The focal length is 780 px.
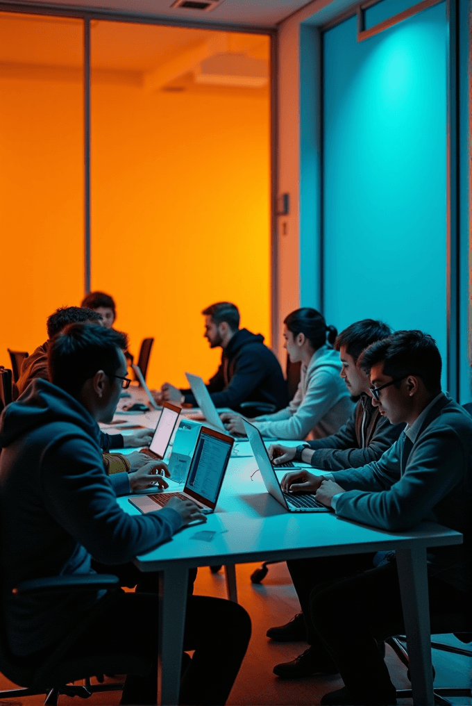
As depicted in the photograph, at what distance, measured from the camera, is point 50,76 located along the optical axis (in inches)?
241

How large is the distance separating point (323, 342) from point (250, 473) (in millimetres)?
1348

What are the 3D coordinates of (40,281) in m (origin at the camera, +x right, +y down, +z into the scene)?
(-1.53, -0.56, 6.13)

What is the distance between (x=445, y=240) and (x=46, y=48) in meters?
3.54

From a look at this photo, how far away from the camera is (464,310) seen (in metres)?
4.51

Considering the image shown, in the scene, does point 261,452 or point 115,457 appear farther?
point 115,457

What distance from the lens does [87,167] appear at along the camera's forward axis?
6246 mm

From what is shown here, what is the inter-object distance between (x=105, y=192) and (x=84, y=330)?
4467 millimetres

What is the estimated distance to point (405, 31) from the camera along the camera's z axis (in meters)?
5.05

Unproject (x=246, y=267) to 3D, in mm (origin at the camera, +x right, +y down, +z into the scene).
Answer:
(86, -736, 6707)

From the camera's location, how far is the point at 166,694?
6.39ft

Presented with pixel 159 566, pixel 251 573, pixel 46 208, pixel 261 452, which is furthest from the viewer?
pixel 46 208

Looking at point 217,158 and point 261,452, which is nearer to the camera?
point 261,452

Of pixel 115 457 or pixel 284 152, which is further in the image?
pixel 284 152

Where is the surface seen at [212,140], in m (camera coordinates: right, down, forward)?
(-0.19, -1.78, 6.55)

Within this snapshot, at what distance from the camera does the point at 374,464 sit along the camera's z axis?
8.98ft

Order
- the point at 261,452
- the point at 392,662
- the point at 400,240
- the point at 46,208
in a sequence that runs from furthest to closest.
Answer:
the point at 46,208 > the point at 400,240 > the point at 392,662 > the point at 261,452

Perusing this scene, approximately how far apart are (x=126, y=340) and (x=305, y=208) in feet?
14.3

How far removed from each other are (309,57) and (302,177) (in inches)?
37.6

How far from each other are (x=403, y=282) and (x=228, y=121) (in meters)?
2.41

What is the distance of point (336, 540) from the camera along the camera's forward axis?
2.05m

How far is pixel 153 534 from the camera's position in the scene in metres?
1.98

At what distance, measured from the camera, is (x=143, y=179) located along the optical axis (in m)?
6.36
